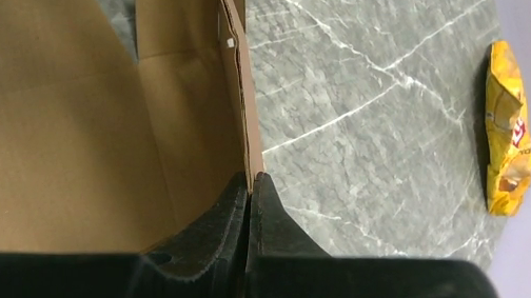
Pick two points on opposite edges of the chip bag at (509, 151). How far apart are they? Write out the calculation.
True size ~ 24.2 cm
Edges: (507, 43), (511, 215)
Apparent size = sqrt((511 - 507)**2 + (215 - 43)**2) = 172 px
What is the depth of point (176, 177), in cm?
24.2
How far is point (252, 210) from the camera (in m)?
0.106
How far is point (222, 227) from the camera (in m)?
0.092
